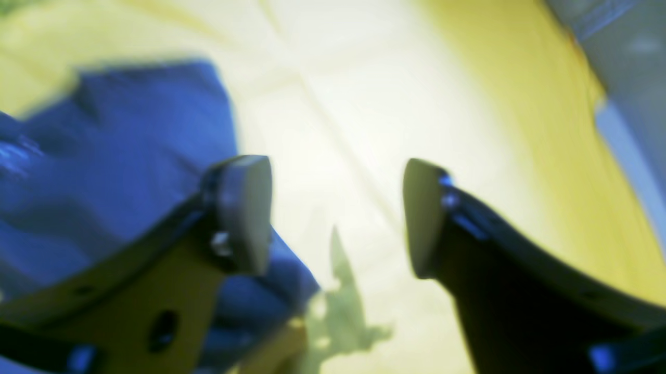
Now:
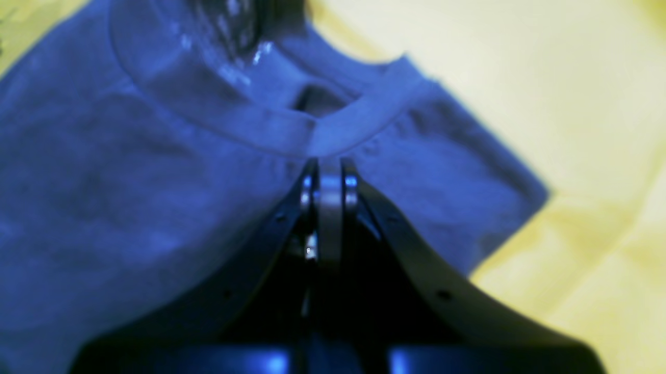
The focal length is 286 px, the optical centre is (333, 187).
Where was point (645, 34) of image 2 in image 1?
[475, 148]
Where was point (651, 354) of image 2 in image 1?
[426, 300]
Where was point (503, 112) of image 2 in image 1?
[394, 178]
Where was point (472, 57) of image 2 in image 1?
[386, 144]
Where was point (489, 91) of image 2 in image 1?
[390, 166]
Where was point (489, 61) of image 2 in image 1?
[394, 148]
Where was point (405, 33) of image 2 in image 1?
[355, 122]
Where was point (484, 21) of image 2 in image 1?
[397, 124]
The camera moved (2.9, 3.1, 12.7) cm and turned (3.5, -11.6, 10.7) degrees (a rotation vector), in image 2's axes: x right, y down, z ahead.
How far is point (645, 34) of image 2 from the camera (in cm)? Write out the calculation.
In image 1: (475, 148)
Lens distortion: too large to triangulate
Estimated depth ≈ 16.9 cm
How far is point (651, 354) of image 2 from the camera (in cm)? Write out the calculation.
In image 1: (426, 300)
Lens distortion: too large to triangulate
Estimated depth ≈ 11.6 cm
